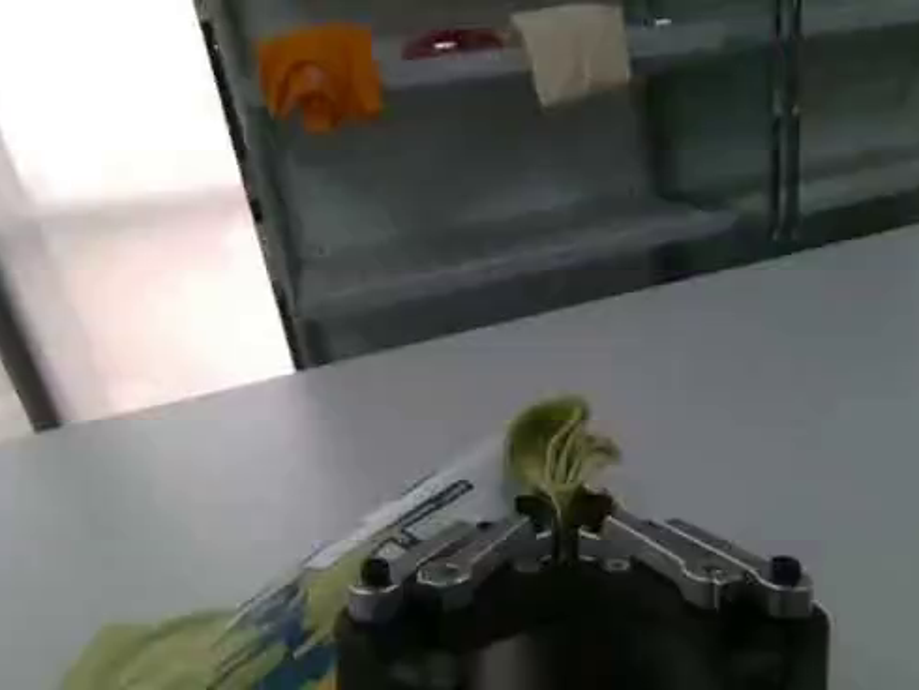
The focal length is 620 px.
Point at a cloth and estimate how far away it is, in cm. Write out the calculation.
Position in the image: (319, 72)
Opposite edges: (262, 92), (376, 67)
Size in pixels = √((376 - 262)² + (92 - 67)²) = 117 px
True size ≈ 18.3 cm
Distance = focal length · true size / size in pixels = 620 · 18.3 / 117 = 97.0 cm
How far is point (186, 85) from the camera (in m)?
1.396
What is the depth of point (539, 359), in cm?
53.4
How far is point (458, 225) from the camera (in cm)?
148.5
